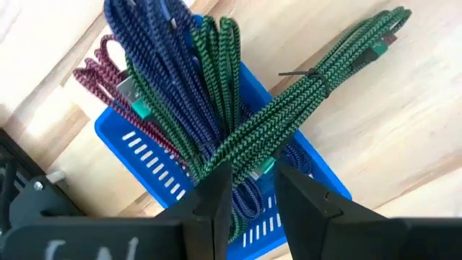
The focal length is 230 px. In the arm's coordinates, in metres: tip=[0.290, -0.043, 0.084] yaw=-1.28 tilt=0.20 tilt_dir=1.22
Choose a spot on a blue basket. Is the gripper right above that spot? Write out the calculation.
Blue basket: pixel (146, 159)
Spot straight below the gripper: (257, 158)
Gap right in the picture: about -0.091 m
Gap up in the picture: about -0.021 m
Picture right, in the arm's axes = (cos(yaw), sin(yaw)) = (cos(-1.28), sin(-1.28)) = (0.287, -0.958)
Picture up, in the arm's axes = (-sin(yaw), cos(yaw)) = (0.958, 0.287)
Move = gap right * picture right + gap up * picture up = -0.091 * (0.287, -0.958) + (-0.021) * (0.958, 0.287) = (-0.046, 0.081) m
Target = tip + move = (0.290, -0.043) + (-0.046, 0.081) = (0.244, 0.038) m
Length of the move = sqrt((-0.046)^2 + 0.081^2) = 0.093 m
Lined up (within 0.02 m)? 0.093 >= 0.02, so no
